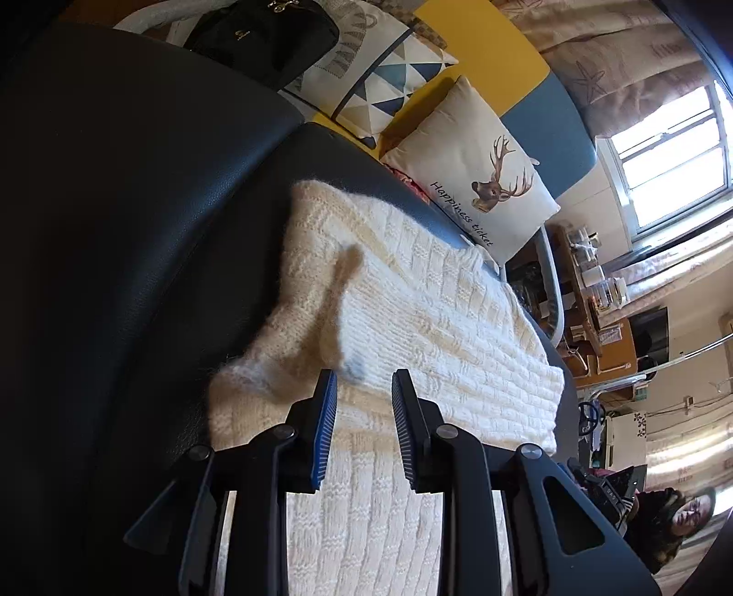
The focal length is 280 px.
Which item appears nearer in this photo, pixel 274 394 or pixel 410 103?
pixel 274 394

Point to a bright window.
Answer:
[669,151]

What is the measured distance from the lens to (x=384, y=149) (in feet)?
2.125

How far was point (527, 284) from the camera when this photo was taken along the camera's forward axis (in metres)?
1.201

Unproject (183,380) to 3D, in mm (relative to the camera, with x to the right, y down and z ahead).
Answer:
(-87, 37, 117)

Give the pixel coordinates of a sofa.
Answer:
(495, 60)

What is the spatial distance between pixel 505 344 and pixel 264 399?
257 mm

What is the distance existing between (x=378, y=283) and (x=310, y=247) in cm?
4.5

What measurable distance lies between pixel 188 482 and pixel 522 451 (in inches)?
3.64

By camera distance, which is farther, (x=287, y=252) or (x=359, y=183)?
(x=359, y=183)

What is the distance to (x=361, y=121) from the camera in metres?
0.544

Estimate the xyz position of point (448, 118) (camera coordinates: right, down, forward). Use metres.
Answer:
(0.205, -0.440, 0.533)

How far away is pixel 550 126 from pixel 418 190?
47.9 cm

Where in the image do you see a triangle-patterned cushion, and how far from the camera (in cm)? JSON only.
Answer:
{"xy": [376, 68], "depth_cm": 43.5}

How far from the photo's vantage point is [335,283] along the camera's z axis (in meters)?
0.153

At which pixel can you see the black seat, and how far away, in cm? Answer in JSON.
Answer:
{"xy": [137, 183], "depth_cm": 12.4}

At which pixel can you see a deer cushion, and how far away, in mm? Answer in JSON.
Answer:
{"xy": [476, 169], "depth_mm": 586}

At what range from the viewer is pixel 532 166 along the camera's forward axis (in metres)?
0.613

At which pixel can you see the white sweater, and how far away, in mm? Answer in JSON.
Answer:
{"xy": [412, 321], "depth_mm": 182}

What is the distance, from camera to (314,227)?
157mm

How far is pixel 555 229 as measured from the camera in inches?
42.40

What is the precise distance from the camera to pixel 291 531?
0.105m

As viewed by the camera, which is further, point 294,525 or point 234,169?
point 234,169
